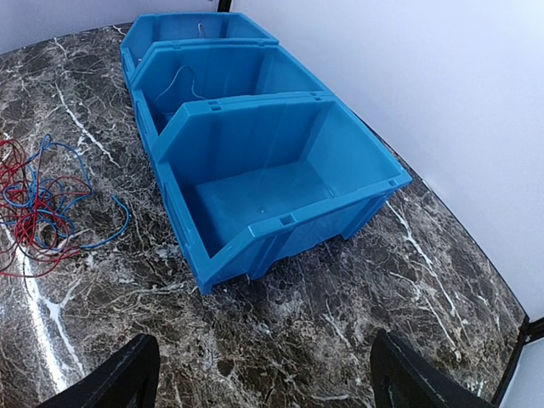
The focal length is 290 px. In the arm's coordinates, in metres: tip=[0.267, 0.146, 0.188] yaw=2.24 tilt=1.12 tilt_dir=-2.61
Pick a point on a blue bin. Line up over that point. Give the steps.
Blue bin: pixel (265, 178)
Spot straight below the gripper: (212, 379)
Gap right in the image ≈ 0.050 m
Gap up in the image ≈ 0.251 m
Image right, in the arm's axes = (cos(yaw), sin(yaw)) = (cos(2.24), sin(2.24)) = (-0.620, 0.784)
Image up, in the arm's axes = (-sin(yaw), cos(yaw)) = (-0.784, -0.620)
Move = gap right · image right + gap up · image up = 0.050 · (-0.620, 0.784) + 0.251 · (-0.784, -0.620) = (-0.228, -0.116) m
Goal = tip + move = (0.267, 0.146) + (-0.228, -0.116) = (0.039, 0.030) m
Length of the move = √((-0.228)² + (-0.116)²) = 0.256 m
Already lined up (within 0.02 m)? 0.256 ≥ 0.02, so no
